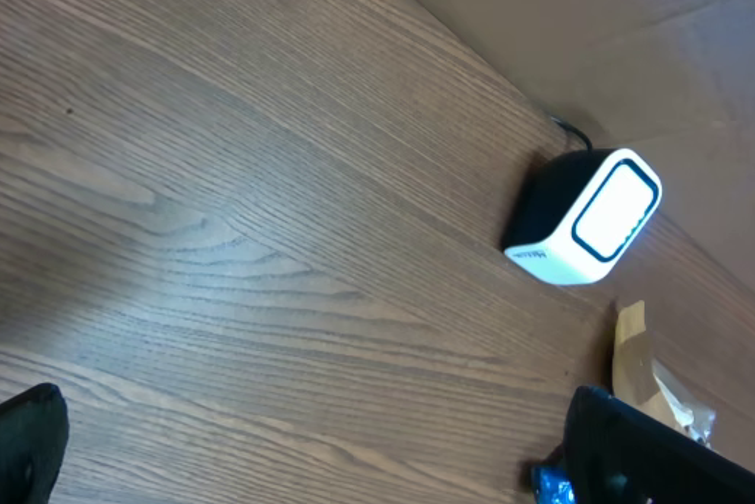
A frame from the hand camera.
gripper tip distance to the white barcode scanner (cm)	41
